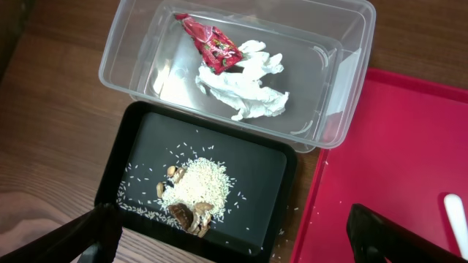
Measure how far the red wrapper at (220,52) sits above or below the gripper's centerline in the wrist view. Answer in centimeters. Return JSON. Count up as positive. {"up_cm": 2.2}
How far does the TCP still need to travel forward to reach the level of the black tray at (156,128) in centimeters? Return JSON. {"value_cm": 28.4}
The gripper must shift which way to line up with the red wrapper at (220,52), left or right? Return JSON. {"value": "left"}
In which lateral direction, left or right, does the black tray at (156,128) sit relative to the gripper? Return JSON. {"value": "left"}
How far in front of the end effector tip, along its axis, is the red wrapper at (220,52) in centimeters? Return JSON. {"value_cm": 31.1}
